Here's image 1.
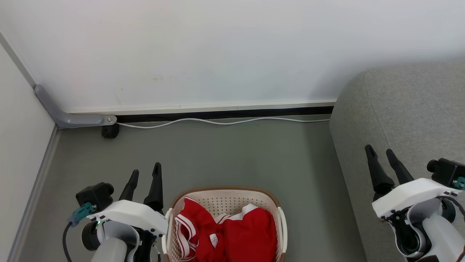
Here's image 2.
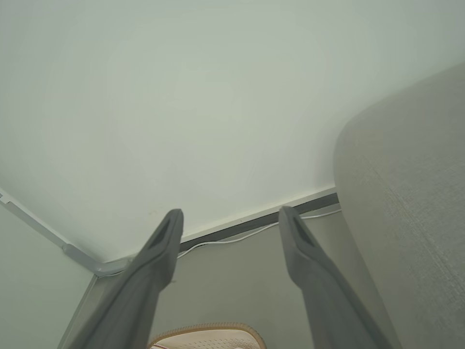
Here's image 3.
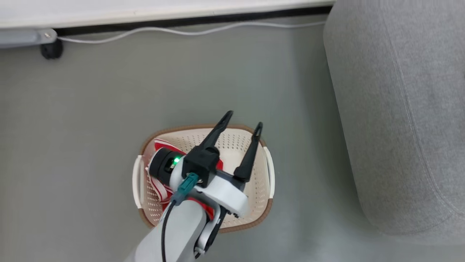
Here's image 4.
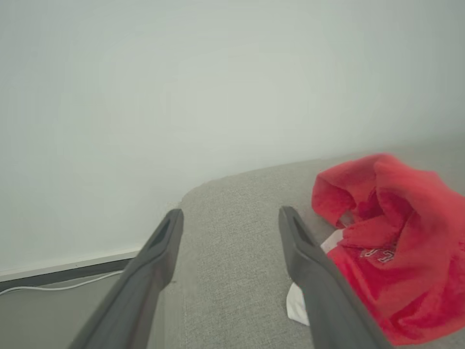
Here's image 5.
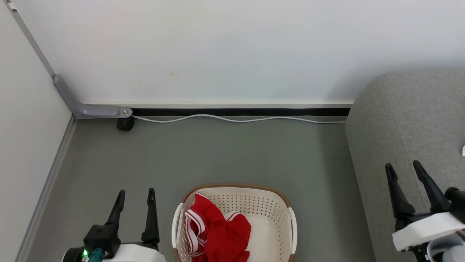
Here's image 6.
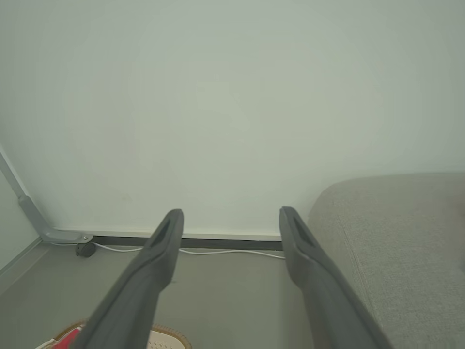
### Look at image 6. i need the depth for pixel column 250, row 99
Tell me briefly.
About 23.4 in from the camera.

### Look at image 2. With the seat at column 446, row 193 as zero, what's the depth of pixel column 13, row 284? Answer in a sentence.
It's 17.1 in deeper.

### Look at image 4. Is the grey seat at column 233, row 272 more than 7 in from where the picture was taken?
Yes

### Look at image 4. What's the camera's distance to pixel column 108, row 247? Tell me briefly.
About 26.0 in from the camera.

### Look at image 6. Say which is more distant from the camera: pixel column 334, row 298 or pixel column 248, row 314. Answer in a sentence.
Pixel column 248, row 314 is the more distant one.

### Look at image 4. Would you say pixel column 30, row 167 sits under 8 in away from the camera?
No

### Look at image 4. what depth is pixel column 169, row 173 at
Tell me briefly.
Roughly 22.5 in from the viewpoint.

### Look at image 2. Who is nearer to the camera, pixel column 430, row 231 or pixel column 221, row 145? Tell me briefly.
Pixel column 430, row 231, I think.

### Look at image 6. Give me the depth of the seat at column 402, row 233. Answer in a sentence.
Its depth is about 12.4 in.

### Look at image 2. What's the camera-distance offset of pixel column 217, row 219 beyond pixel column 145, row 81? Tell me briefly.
Just about 10.5 in.

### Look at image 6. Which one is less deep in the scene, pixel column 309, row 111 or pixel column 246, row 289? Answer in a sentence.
That's pixel column 309, row 111.

